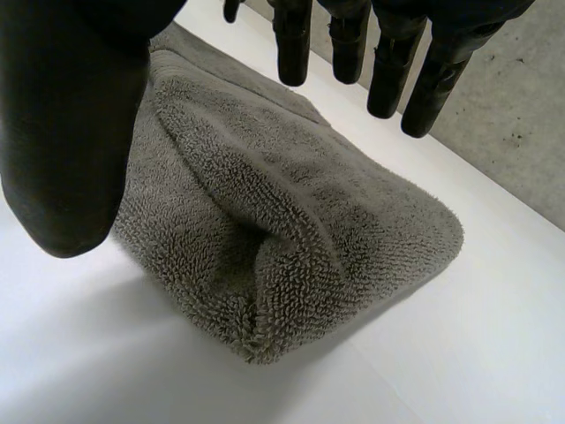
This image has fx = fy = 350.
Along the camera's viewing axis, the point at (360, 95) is 63.7cm out.
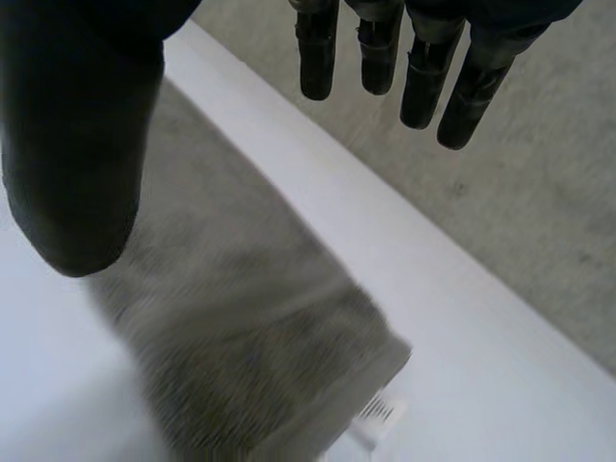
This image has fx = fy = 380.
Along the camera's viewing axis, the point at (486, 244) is 61.4cm out.
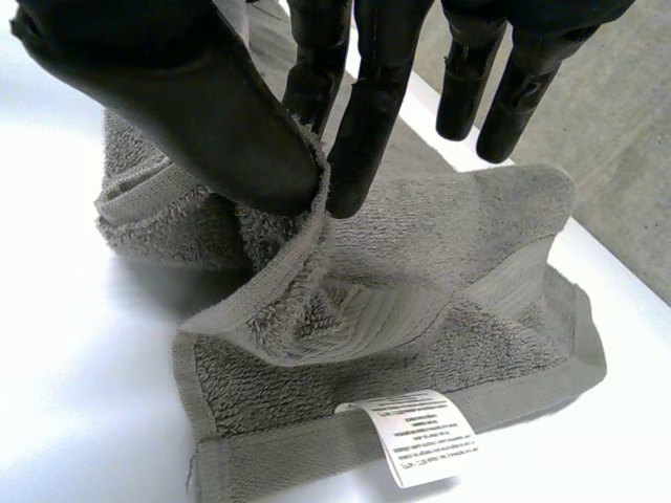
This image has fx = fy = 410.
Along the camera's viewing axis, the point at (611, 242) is 60.1cm out.
